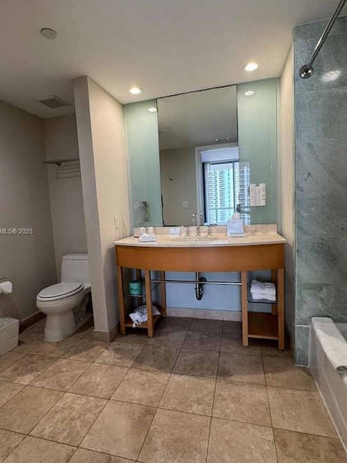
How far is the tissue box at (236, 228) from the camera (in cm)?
221.3
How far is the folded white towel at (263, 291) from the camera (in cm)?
198.3
